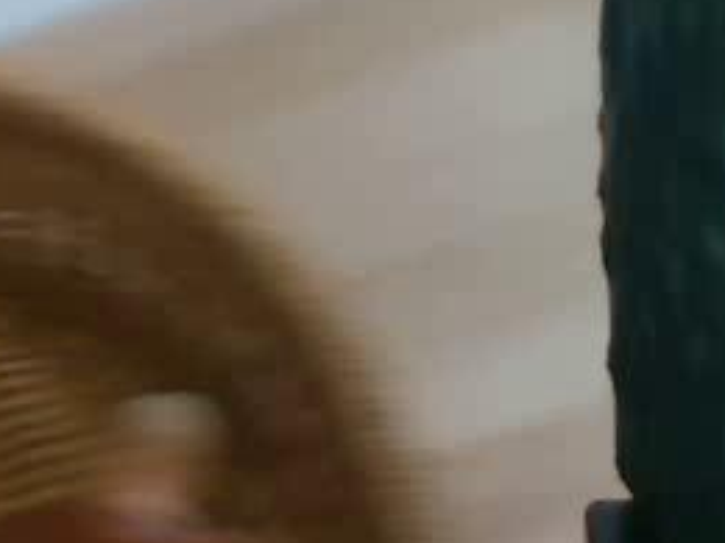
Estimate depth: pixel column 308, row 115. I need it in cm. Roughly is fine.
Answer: 42 cm
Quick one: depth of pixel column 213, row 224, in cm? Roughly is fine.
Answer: 35 cm
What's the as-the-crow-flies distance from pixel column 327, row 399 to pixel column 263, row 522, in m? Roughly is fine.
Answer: 0.05 m
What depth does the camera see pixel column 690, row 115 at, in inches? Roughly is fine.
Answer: 6 in
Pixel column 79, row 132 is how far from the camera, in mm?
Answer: 361 mm
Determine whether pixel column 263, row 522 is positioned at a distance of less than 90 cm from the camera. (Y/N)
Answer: Y
